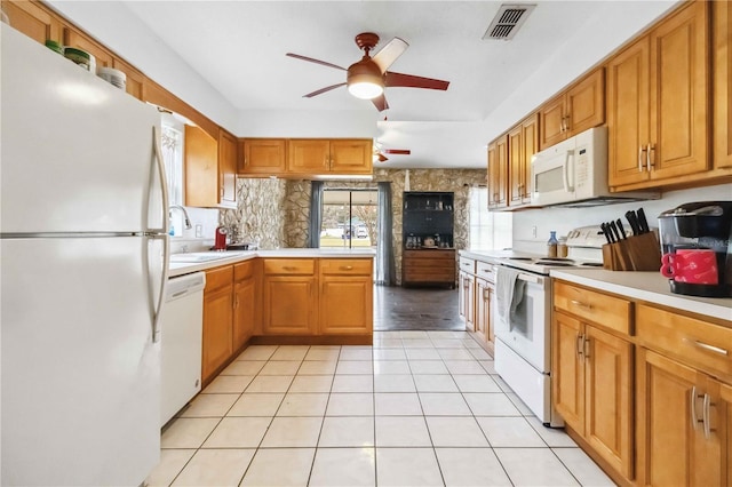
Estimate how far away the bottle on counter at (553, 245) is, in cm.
284.2
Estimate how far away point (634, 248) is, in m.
1.80
